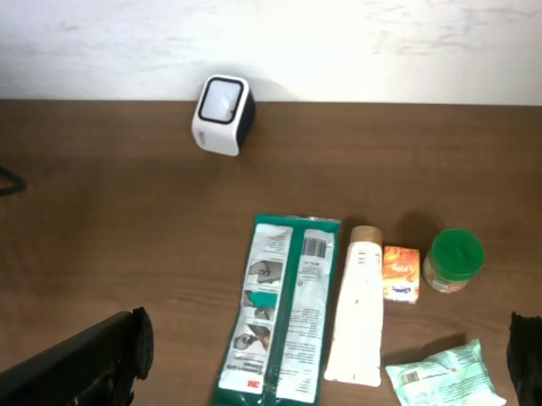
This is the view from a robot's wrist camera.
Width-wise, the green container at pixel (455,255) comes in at 6.2 cm.
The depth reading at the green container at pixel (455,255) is 47.2 cm.
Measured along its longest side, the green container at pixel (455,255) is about 9.2 cm.
